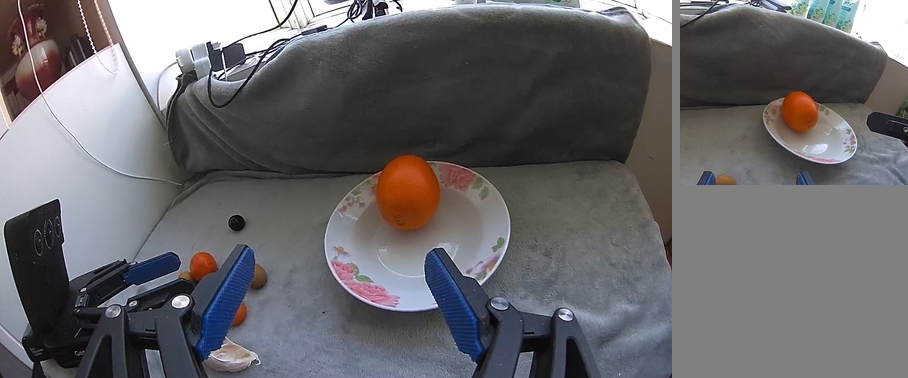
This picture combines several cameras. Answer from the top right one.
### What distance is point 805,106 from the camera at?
Looks like 0.308 meters.

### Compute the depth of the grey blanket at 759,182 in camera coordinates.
The camera is 0.212 meters from the grey blanket at 759,182.

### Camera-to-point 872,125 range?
About 0.156 meters from the camera.

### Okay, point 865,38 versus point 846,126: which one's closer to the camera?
The nearer one is point 846,126.

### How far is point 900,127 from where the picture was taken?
Close to 0.136 meters.

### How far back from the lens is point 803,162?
0.270 meters.

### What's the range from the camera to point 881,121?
It's 0.151 meters away.

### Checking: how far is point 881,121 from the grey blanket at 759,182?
I'd say 0.169 meters.

